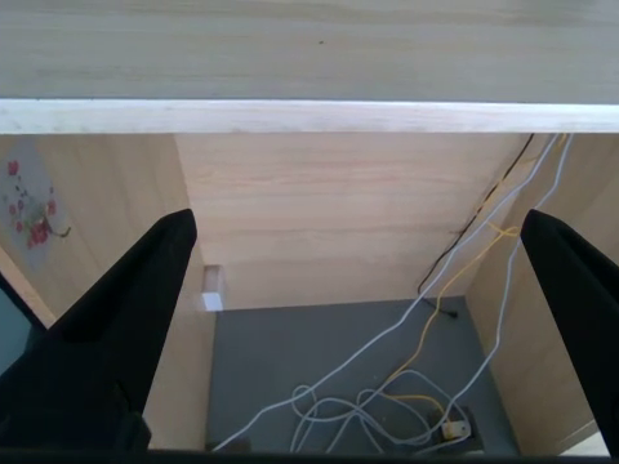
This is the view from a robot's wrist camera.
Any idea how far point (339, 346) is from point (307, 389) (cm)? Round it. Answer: 15
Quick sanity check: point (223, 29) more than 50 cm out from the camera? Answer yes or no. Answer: no
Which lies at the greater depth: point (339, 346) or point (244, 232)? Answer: point (339, 346)
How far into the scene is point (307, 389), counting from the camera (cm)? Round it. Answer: 108
